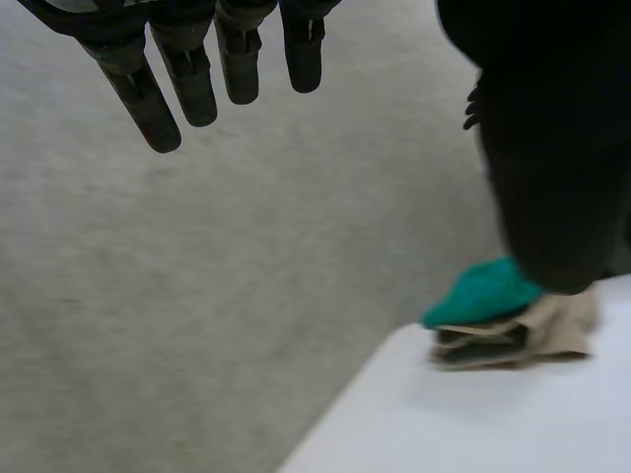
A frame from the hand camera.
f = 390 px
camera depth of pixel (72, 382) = 20.9in.
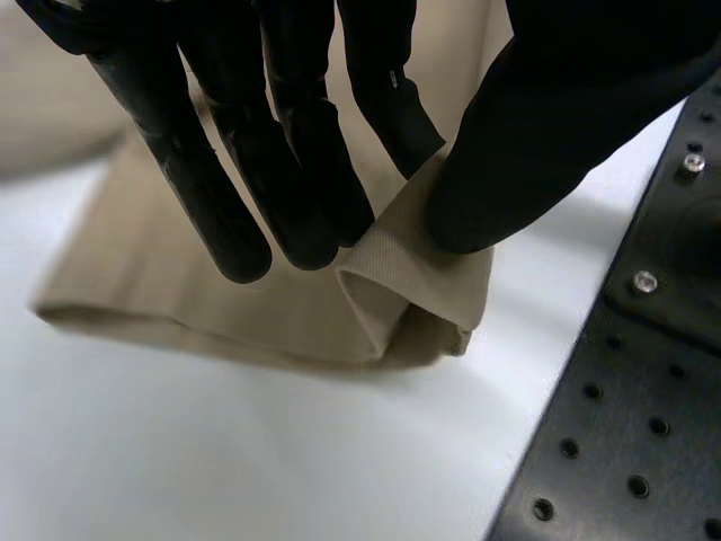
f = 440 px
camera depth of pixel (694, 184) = 11.3in.
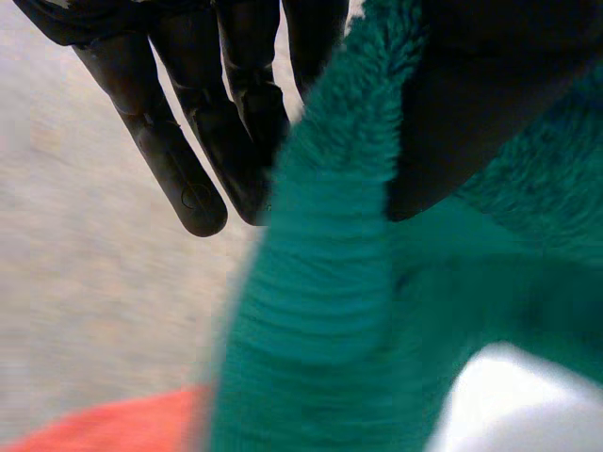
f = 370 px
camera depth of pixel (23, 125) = 18.6in.
